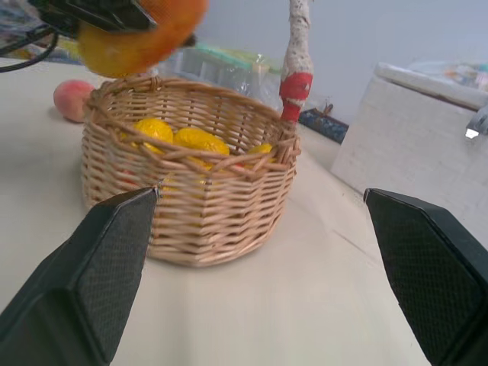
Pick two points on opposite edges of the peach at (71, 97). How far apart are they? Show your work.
True span ~ 5.5 cm
Opposite edges: (64, 118), (78, 79)
Span in the image = sqrt((78 - 64)**2 + (118 - 79)**2) = 41 px
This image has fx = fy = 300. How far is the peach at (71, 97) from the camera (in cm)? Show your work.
Distance = focal length * true span / span in the image = 300 * 5.5 / 41 = 40.2 cm
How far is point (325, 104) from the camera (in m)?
0.803
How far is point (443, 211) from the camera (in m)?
0.072
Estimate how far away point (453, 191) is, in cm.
39.3
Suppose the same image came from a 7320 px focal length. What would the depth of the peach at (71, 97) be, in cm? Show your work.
Distance = focal length * true span / span in the image = 7320 * 5.5 / 41 = 982.0 cm
